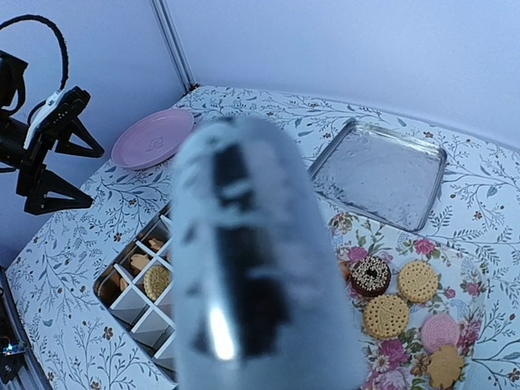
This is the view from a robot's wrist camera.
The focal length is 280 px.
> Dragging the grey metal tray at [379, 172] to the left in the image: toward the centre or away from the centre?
toward the centre
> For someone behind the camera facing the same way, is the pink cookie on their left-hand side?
no
